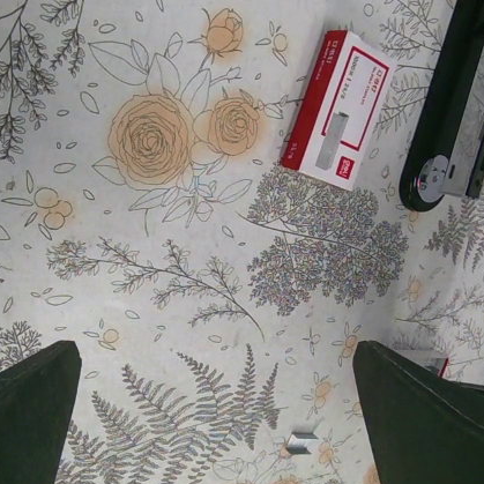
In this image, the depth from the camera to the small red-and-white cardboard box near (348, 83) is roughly 9.3 in.
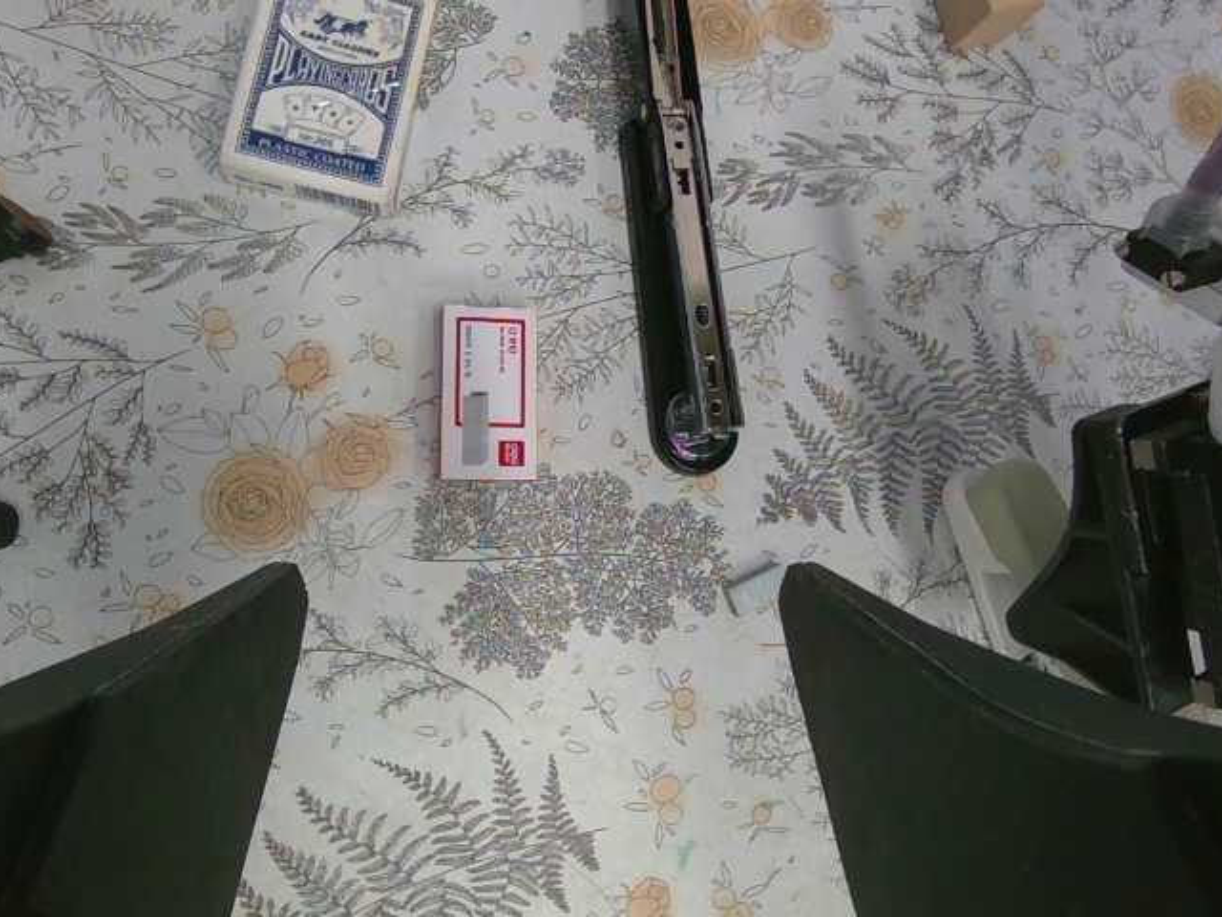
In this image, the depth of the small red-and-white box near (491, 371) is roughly 12.5 in.
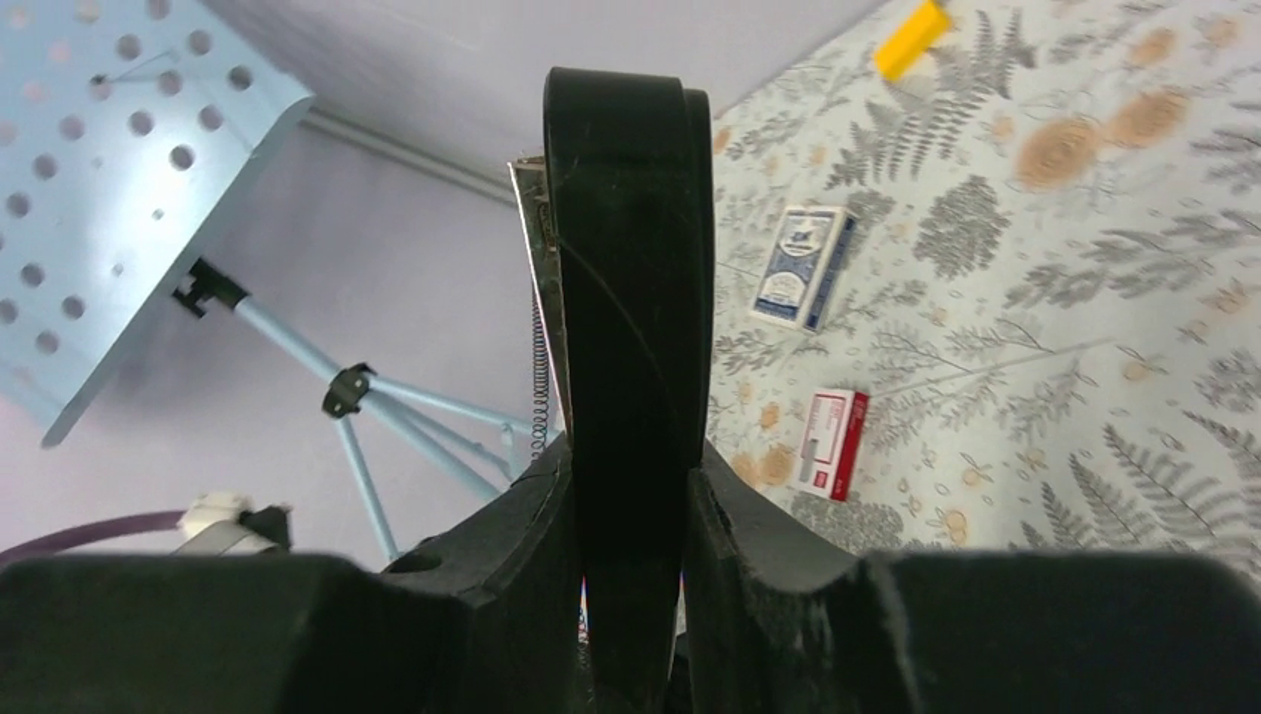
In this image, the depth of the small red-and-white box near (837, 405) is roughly 15.8 in.
